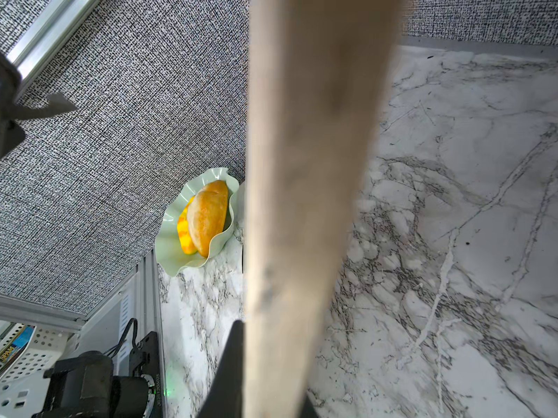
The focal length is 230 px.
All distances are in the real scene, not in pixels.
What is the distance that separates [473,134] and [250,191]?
0.375m

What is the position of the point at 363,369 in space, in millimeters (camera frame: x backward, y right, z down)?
(-261, 89, 158)

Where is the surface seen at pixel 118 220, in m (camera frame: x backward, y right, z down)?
(-0.540, -0.392, 0.025)

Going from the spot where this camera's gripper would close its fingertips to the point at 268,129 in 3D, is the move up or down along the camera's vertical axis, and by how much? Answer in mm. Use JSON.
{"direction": "up", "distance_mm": 66}

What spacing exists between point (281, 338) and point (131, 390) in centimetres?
42.9

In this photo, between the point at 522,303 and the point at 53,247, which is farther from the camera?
the point at 53,247

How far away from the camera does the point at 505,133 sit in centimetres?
30.4

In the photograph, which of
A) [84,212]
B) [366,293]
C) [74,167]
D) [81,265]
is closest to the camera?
[366,293]

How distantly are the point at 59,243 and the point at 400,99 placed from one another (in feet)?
2.500

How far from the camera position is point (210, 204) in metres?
0.443

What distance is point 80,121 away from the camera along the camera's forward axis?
411mm

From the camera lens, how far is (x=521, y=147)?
288 millimetres

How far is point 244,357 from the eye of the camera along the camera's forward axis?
0.072 m

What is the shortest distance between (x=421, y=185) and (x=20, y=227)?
747 mm

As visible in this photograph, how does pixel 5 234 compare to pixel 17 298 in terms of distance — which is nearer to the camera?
pixel 5 234

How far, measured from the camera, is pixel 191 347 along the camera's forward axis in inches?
15.09

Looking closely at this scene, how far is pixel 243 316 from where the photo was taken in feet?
1.179

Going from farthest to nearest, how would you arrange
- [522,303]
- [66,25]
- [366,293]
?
[66,25] > [366,293] > [522,303]

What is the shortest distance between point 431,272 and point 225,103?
1.568 feet

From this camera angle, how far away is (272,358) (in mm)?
63

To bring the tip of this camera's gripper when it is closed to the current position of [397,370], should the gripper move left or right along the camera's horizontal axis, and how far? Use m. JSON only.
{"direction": "right", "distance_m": 0.125}

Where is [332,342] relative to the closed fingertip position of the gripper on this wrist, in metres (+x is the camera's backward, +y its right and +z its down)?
(-0.190, 0.070, 0.098)

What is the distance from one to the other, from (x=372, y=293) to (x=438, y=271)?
0.072 meters

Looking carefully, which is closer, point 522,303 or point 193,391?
point 522,303

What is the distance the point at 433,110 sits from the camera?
36.9 centimetres

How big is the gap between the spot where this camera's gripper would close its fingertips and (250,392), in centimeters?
3.4

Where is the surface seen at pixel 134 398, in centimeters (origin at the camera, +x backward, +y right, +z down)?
(-34.6, -22.2, 27.0)
